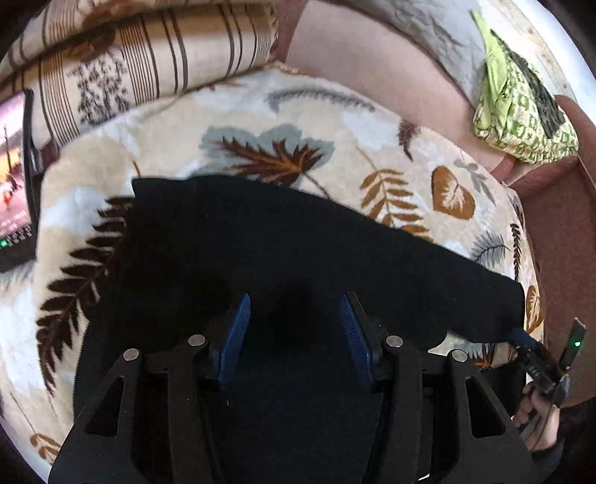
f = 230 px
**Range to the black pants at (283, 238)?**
The range from the camera to the black pants at (283, 238) is 17.2 centimeters.

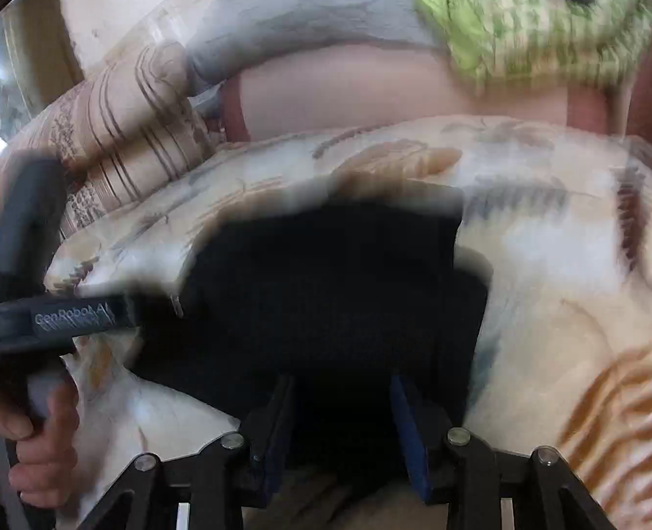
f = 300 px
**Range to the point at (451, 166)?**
The range from the camera to the point at (451, 166) is 27.6 centimeters.

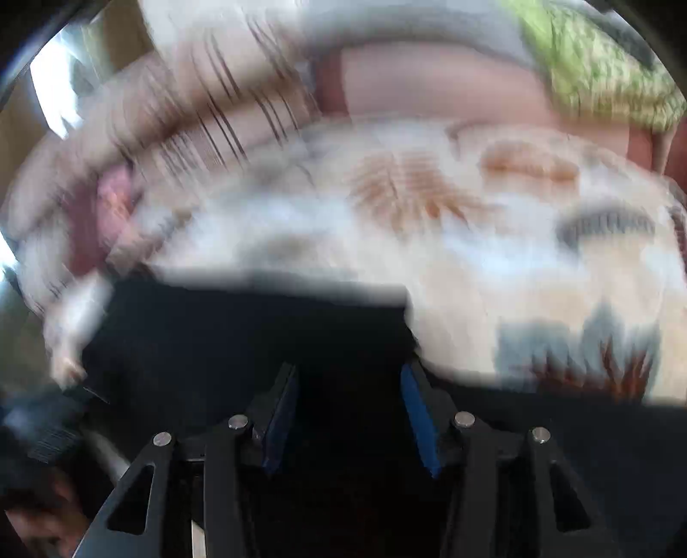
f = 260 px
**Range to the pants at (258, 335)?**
The range from the camera to the pants at (258, 335) is 13.6 centimeters.

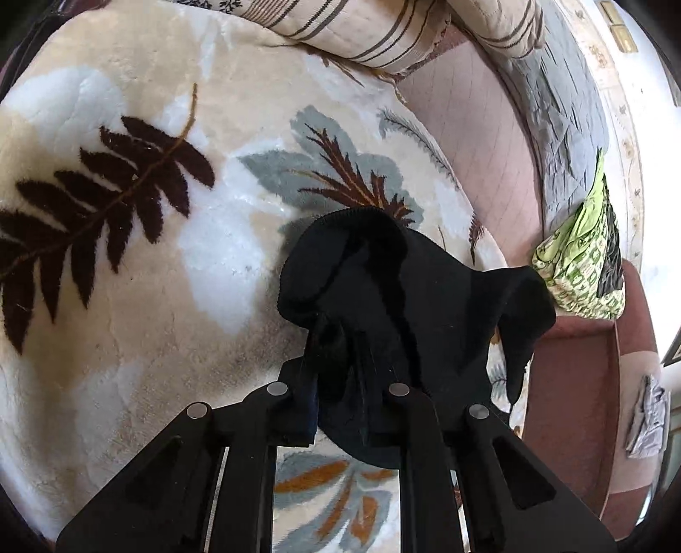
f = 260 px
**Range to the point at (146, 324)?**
The range from the camera to the point at (146, 324) is 8.4 centimeters.

